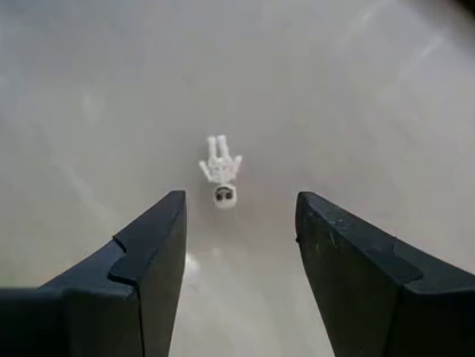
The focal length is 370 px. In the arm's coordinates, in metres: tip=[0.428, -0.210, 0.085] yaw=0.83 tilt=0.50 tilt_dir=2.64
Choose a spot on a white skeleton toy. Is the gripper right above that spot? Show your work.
White skeleton toy: pixel (221, 168)
Where the gripper would land: (256, 207)
Error right in the image ≈ -0.018 m
Error up in the image ≈ 0.019 m
Image right, in the arm's axes = (cos(yaw), sin(yaw)) = (cos(0.83), sin(0.83)) = (0.675, 0.738)
Image up, in the arm's axes = (-sin(yaw), cos(yaw)) = (-0.738, 0.675)
Move = error right × image right + error up × image up = -0.018 × (0.675, 0.738) + 0.019 × (-0.738, 0.675) = (-0.026, 0.000) m
Target = tip + move = (0.428, -0.210) + (-0.026, 0.000) = (0.402, -0.210) m
Length of the move = √((-0.026)² + 0.000²) = 0.026 m
Lined up (within 0.02 m)? 0.026 ≥ 0.02, so no
